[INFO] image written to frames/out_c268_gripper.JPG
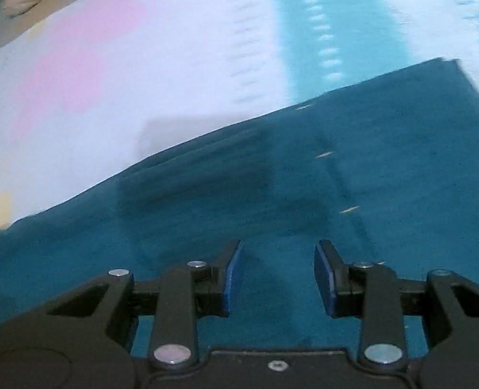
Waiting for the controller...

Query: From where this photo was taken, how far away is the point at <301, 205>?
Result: Roughly 227 millimeters.
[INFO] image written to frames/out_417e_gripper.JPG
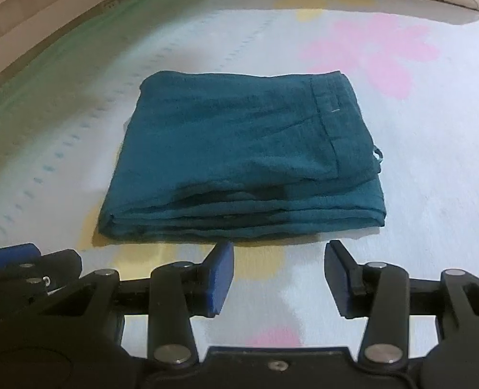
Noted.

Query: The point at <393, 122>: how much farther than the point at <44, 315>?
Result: Roughly 327 millimeters.
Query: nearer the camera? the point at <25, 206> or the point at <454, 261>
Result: The point at <454, 261>.
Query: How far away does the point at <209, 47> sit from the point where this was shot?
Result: Roughly 643 millimeters.
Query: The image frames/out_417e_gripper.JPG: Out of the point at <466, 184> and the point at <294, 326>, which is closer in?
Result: The point at <294, 326>.
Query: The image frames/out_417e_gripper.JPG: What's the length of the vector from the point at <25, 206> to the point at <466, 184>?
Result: Roughly 532 millimeters.
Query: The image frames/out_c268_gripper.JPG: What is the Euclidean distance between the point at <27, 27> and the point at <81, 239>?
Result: Roughly 560 millimeters.
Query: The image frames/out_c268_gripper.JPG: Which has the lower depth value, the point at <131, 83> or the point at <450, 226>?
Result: The point at <450, 226>.
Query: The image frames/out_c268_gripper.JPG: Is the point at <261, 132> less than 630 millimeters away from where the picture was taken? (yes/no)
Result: Yes.
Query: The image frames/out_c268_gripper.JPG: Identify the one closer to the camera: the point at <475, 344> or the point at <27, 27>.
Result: The point at <475, 344>.
